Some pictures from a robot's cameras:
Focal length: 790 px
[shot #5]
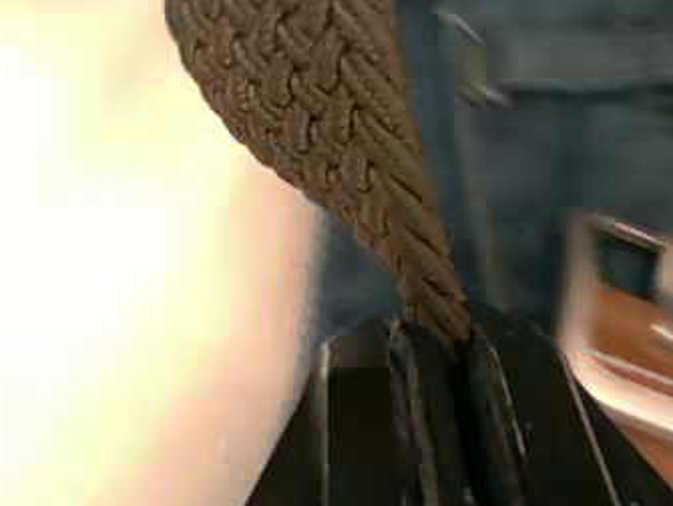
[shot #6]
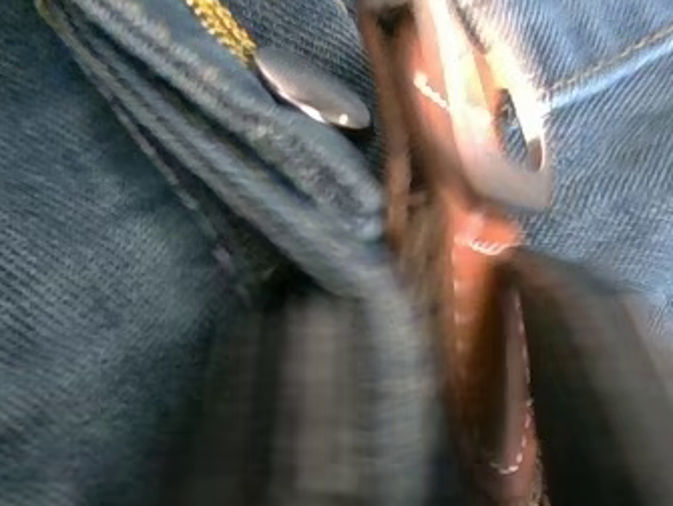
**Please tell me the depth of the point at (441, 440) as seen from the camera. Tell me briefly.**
Approximately 8.7 centimetres.

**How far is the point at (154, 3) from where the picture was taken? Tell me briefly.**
9.3 centimetres from the camera.

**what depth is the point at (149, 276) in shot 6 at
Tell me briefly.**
Depth: 8.9 centimetres.

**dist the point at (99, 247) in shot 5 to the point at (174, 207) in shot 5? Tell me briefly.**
Roughly 2.0 centimetres in a straight line.

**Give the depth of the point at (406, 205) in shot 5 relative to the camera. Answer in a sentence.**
The depth is 7.7 centimetres.

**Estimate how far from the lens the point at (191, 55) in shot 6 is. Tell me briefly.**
About 9.1 centimetres from the camera.

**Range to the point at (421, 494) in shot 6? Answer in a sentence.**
The depth is 8.4 centimetres.

